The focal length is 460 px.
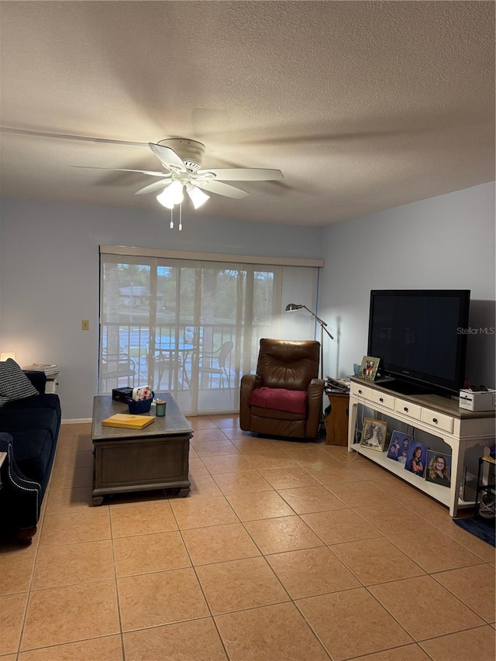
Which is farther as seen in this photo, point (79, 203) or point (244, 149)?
point (79, 203)

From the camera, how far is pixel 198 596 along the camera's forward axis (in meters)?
2.21

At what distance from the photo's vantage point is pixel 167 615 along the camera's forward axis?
2070 millimetres

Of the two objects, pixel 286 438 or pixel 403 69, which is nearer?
pixel 403 69

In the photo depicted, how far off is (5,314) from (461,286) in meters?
4.31

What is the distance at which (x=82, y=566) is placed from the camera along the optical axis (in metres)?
2.43

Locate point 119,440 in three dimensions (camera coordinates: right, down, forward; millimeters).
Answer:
(-875, 751, 3129)

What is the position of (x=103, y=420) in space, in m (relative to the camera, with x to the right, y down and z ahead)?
(-1.06, 0.66, 3.35)

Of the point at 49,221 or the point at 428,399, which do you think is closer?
the point at 428,399

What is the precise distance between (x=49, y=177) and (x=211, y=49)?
2.53 metres

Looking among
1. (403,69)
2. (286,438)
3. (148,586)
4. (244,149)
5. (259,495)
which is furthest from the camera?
(286,438)

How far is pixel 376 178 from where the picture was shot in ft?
11.1

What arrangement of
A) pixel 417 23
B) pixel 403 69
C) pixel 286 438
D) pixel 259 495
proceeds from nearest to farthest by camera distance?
pixel 417 23
pixel 403 69
pixel 259 495
pixel 286 438

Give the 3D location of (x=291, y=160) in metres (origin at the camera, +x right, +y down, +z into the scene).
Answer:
(0.29, -1.12, 3.02)

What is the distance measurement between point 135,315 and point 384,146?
334 cm

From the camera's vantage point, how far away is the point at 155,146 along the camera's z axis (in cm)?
218

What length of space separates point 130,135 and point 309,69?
1194 mm

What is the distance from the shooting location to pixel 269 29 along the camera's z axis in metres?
1.57

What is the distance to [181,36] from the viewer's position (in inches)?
63.9

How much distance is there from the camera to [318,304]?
5.88 metres

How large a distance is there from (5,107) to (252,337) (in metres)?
3.80

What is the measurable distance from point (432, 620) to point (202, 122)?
266 cm

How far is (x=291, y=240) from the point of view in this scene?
5.71 metres
